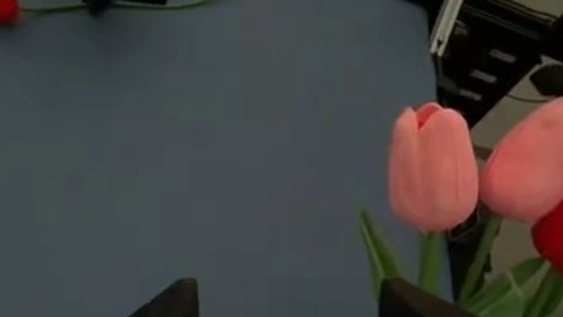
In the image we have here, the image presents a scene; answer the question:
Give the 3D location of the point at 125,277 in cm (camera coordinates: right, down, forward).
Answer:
(-13.0, 9.9, 42.0)

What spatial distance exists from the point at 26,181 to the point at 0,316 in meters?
0.122

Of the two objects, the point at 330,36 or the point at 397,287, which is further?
the point at 330,36

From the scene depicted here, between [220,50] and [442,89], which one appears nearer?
[220,50]

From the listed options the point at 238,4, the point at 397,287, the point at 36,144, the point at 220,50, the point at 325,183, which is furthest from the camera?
the point at 238,4

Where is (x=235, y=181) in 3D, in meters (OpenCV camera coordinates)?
(-0.047, 0.024, 0.520)

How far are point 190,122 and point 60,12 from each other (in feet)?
0.631

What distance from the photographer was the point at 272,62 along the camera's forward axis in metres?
0.647

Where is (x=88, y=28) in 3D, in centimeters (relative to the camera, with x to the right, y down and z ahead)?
(-21.2, -14.2, 57.3)

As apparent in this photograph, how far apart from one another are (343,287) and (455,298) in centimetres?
11.6

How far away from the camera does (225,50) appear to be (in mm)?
629

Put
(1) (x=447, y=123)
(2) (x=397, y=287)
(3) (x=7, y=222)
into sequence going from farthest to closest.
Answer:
(3) (x=7, y=222), (1) (x=447, y=123), (2) (x=397, y=287)

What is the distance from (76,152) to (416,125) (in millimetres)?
358

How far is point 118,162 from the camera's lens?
0.485 m

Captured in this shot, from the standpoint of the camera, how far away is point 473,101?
3.172 feet

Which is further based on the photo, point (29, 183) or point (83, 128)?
point (83, 128)

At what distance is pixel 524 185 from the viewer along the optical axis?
221 millimetres

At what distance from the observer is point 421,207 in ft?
0.680

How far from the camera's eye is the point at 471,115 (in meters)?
0.992

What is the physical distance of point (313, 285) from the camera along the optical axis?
48.1 cm

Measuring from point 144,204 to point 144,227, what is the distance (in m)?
0.023

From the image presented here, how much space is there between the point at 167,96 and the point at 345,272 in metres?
0.258

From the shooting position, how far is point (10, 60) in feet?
1.669
